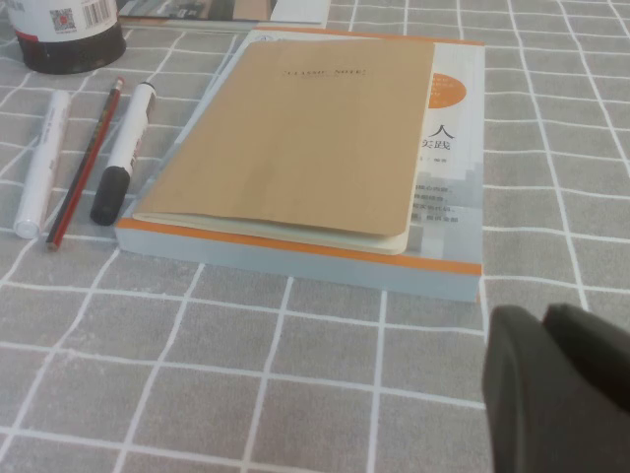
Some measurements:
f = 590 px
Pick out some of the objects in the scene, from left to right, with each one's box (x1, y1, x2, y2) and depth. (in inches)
white marker: [14, 91, 71, 239]; 13.2 in
red pencil: [46, 77, 124, 251]; 12.7 in
white marker: [91, 83, 156, 226]; 13.8 in
thick book: [115, 28, 484, 301]; 11.4 in
brown notebook: [134, 39, 434, 237]; 13.9 in

